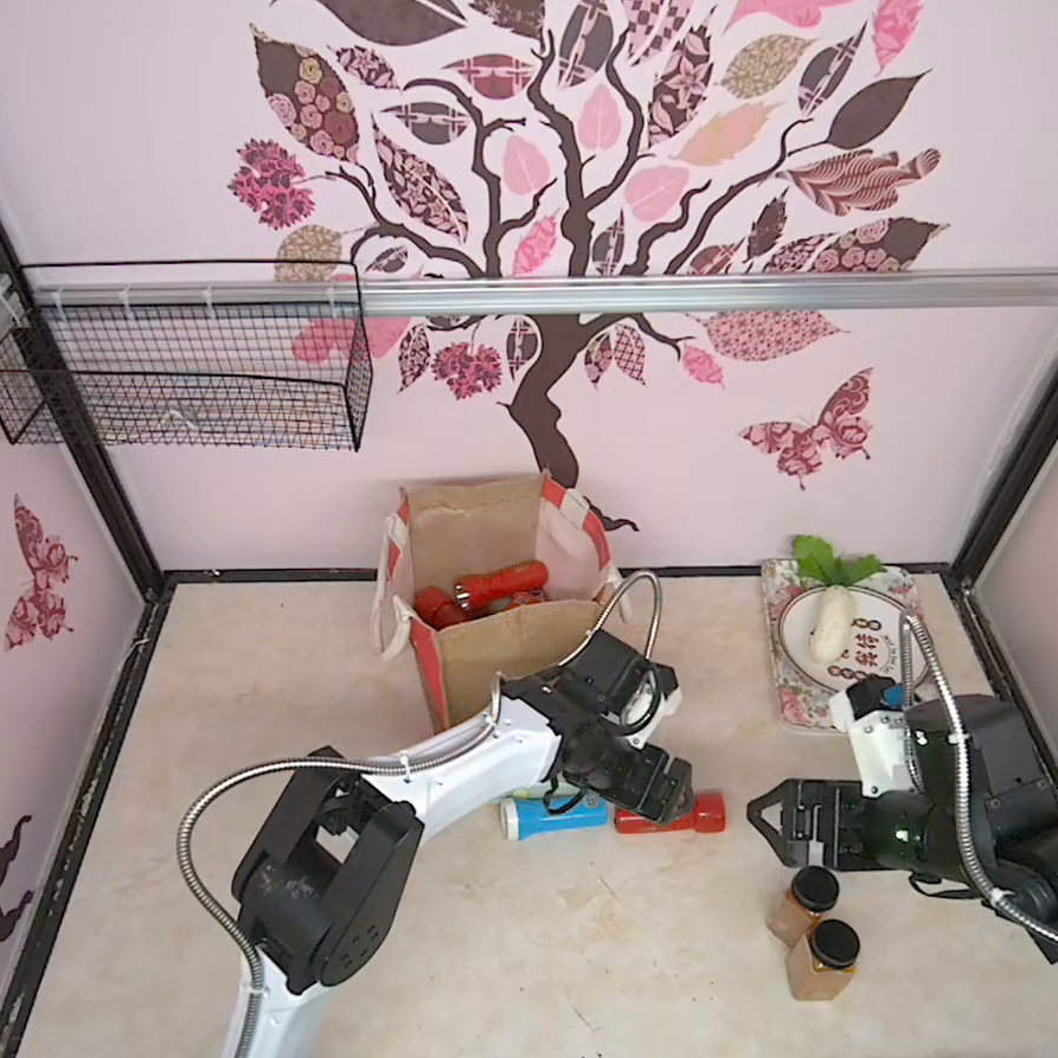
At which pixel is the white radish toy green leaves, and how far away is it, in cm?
(838, 576), 119.1 cm
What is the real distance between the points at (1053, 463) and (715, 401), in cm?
44.3
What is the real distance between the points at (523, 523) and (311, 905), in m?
0.626
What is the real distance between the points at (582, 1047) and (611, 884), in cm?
17.2
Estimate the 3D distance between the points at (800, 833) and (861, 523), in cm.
72.4
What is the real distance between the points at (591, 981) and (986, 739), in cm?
49.2
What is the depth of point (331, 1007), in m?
0.862
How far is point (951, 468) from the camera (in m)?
1.182
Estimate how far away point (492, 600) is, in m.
1.100
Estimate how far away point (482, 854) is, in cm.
96.0
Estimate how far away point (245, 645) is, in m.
1.158
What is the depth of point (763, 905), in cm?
92.7
